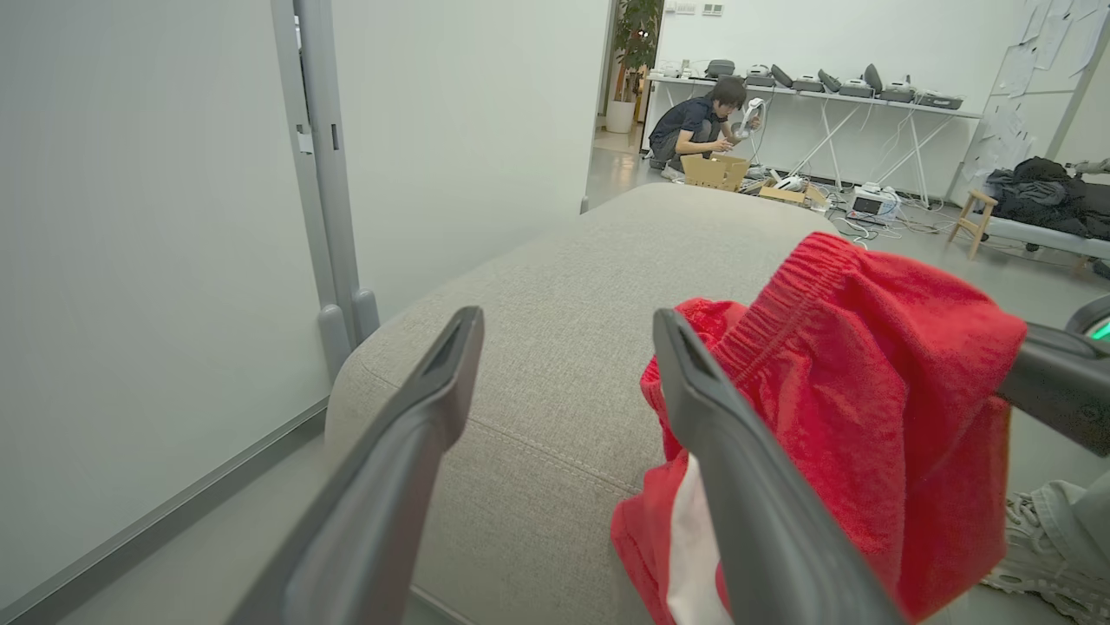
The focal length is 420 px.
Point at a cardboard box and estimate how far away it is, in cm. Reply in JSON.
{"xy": [714, 172], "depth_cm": 222.7}
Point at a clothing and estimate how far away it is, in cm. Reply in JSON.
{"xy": [865, 354], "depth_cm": 12.6}
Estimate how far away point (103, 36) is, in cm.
34.2
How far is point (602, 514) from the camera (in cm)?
29.0
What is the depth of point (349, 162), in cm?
61.7
